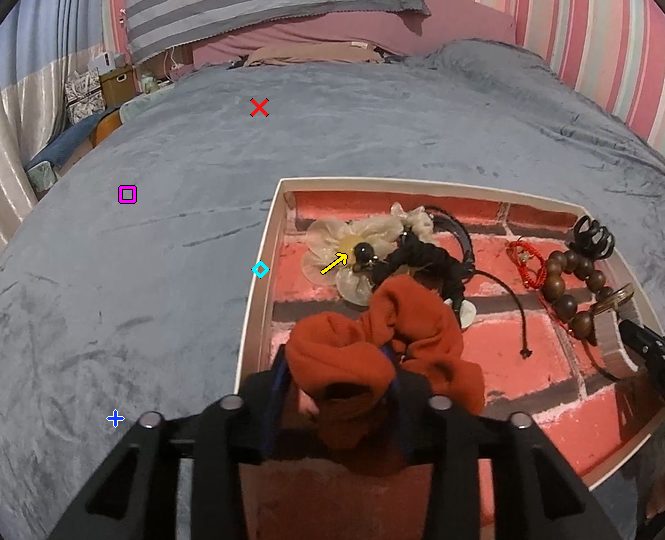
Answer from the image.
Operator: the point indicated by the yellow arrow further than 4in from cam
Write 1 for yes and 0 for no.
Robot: 1
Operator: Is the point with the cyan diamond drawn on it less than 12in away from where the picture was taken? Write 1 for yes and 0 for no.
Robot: 1
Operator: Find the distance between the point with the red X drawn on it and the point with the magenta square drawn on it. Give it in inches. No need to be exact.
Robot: 13in.
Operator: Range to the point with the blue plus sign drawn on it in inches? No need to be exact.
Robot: 4in.
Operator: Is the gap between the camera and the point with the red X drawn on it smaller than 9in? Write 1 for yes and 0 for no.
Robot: 0
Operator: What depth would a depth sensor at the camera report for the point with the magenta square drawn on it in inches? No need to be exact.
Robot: 11in.
